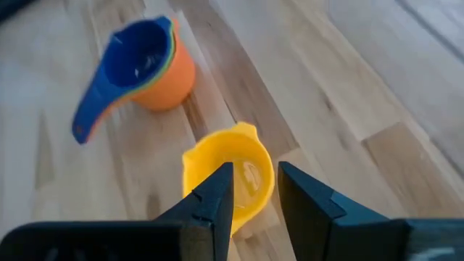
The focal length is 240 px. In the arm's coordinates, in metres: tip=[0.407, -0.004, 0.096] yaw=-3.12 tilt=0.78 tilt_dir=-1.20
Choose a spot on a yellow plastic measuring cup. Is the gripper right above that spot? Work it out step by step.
Yellow plastic measuring cup: at (233, 145)
Spot straight below the gripper: (287, 193)
Gap right in the picture ≈ -0.038 m
Gap up in the picture ≈ 0.038 m
Picture right, in the arm's axes = (cos(yaw), sin(yaw)) = (cos(-3.12), sin(-3.12)) = (-1.000, -0.022)
Picture up, in the arm's axes = (-sin(yaw), cos(yaw)) = (0.022, -1.000)
Move = gap right × picture right + gap up × picture up = -0.038 × (-1.000, -0.022) + 0.038 × (0.022, -1.000) = (0.039, -0.037) m
New position = tip + move = (0.407, -0.004) + (0.039, -0.037) = (0.446, -0.041) m
Length of the move = √(0.039² + (-0.037)²) = 0.054 m
Lined up (within 0.02 m)? 0.054 ≥ 0.02, so no
